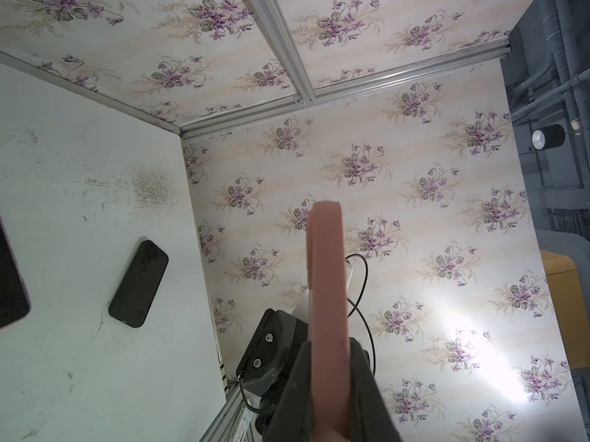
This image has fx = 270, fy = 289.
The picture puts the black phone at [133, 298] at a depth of 501 mm.
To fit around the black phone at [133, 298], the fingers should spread 68 mm.
